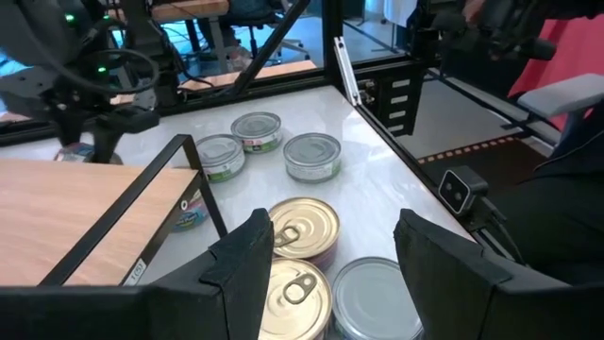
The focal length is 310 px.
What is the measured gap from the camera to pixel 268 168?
0.487 metres

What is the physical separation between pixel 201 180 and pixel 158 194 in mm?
35

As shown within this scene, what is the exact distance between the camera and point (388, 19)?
3.154m

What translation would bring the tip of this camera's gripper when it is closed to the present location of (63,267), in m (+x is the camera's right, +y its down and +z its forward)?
(-0.123, 0.025, 0.032)

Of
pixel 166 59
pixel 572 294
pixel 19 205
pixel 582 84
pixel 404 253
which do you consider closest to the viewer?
pixel 572 294

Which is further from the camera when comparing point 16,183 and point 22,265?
point 16,183

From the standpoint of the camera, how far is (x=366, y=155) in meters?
0.500

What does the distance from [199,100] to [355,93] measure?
33.2cm

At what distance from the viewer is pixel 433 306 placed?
0.079 m

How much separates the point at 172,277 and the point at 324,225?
0.907ft

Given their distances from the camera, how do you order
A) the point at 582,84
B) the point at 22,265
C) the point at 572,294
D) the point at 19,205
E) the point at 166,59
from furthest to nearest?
1. the point at 582,84
2. the point at 166,59
3. the point at 19,205
4. the point at 22,265
5. the point at 572,294

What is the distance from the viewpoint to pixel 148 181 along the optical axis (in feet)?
0.612

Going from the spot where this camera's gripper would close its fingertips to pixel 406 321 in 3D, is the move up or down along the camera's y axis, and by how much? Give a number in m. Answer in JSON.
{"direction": "down", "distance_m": 0.103}

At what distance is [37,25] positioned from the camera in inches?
10.65

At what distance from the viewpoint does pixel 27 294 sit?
0.035 m

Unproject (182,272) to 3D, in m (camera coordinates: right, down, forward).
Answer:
(-0.026, 0.021, 0.064)

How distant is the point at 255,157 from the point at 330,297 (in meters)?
0.300

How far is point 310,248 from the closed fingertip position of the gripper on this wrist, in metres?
0.209

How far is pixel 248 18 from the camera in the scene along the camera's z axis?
1941 millimetres

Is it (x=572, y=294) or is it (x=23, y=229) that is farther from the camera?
(x=23, y=229)

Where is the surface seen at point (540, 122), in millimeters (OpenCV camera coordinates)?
(1565, -338, 2010)

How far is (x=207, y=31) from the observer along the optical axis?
1770mm

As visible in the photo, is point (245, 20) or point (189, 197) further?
point (245, 20)

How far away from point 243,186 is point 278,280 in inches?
7.96

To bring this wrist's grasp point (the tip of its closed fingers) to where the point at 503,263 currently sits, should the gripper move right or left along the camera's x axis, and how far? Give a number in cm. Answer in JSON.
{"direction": "right", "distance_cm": 3.3}

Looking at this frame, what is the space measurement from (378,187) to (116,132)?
348 millimetres

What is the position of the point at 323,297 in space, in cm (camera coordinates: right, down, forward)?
(1.6, 10.9, 26.6)
